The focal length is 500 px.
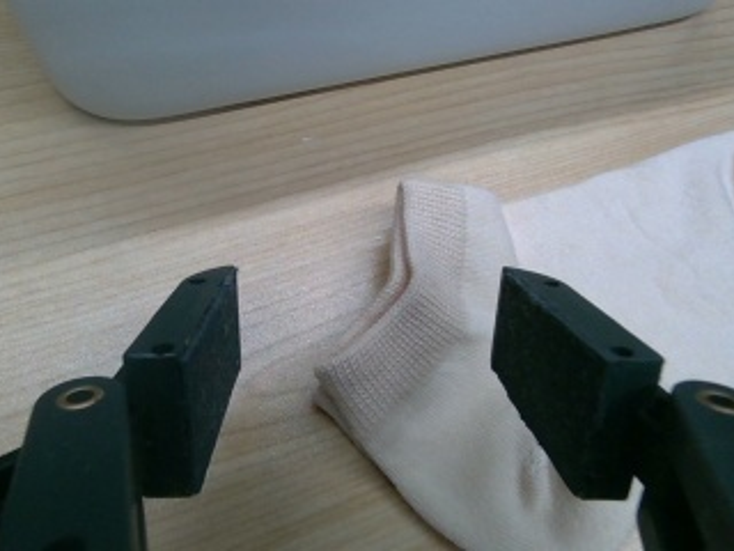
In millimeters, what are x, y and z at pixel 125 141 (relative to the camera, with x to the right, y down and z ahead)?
(-78, -44, 155)

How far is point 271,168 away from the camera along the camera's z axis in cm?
16.0

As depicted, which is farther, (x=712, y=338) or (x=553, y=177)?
(x=553, y=177)

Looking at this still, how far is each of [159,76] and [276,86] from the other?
39 millimetres

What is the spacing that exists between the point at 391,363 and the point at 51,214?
4.17 inches

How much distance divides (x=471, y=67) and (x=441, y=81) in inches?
0.66

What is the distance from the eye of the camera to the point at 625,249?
0.546 ft

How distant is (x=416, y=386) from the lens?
0.417ft

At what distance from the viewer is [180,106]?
0.522 feet

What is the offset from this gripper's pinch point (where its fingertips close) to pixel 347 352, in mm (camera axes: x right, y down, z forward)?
(-4, 11, 9)

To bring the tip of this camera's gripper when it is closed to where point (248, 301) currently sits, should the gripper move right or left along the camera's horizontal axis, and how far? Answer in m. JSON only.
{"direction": "left", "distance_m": 0.032}

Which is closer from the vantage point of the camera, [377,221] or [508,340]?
[508,340]

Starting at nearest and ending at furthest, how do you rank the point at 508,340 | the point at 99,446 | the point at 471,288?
the point at 99,446
the point at 508,340
the point at 471,288

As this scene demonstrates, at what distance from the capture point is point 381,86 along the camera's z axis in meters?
0.188

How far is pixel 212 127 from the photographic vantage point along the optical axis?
6.46 inches

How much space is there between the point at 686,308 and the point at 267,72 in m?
0.151

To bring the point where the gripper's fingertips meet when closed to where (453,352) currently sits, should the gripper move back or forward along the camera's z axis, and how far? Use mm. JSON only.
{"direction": "forward", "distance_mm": 20}

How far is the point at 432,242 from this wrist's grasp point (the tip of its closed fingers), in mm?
33

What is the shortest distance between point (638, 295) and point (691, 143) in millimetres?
81

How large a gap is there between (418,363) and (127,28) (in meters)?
0.120

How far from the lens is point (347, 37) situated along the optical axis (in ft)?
0.539

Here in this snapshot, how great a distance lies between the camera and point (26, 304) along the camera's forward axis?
122mm

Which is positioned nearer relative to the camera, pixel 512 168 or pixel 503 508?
pixel 503 508

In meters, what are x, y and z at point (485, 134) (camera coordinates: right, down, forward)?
(0.042, -0.051, 0.184)

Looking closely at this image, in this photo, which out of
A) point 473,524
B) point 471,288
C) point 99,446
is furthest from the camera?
point 471,288

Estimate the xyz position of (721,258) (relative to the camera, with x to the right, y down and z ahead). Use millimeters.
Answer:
(115, -6, 172)

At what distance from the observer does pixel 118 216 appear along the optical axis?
141mm
